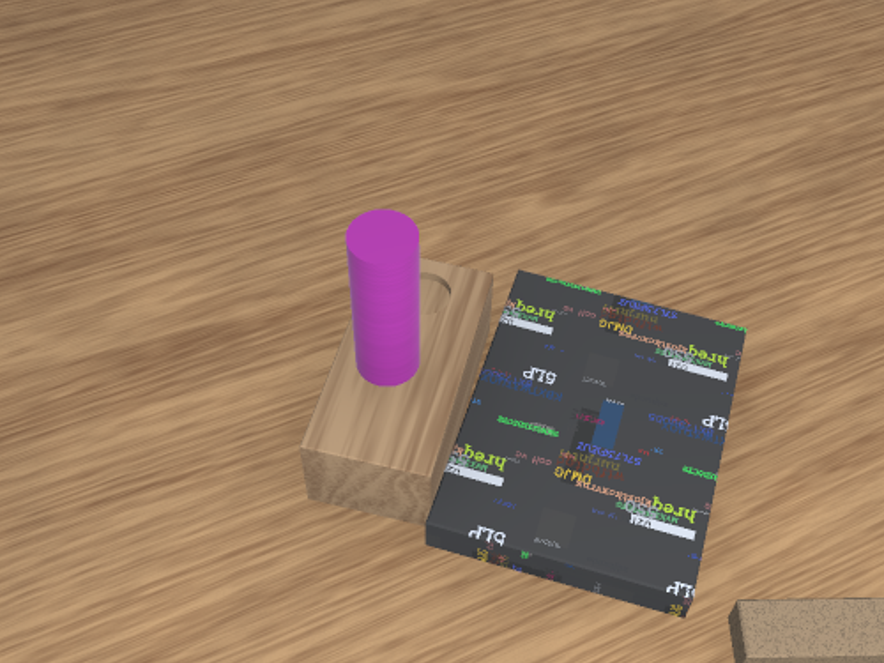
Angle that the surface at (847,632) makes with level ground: 0 deg
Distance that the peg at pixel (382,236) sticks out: 67 millimeters
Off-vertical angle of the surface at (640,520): 90 deg
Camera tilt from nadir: 36 deg
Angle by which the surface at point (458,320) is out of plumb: 90 deg
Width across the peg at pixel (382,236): 23 millimeters
